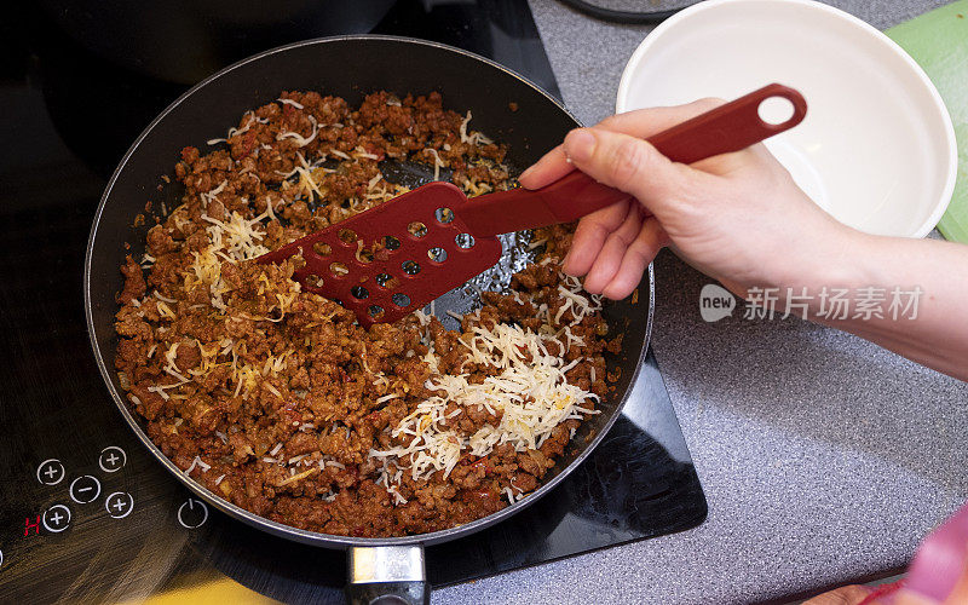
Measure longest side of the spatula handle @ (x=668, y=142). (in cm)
16.4 cm.
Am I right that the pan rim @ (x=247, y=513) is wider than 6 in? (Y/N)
Y.
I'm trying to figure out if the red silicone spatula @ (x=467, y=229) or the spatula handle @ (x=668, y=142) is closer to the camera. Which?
The spatula handle.
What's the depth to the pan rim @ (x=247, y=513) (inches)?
19.6 in.
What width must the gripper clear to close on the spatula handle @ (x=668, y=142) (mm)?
28 mm.
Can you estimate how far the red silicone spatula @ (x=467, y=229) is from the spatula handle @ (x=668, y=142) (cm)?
12.5 cm.
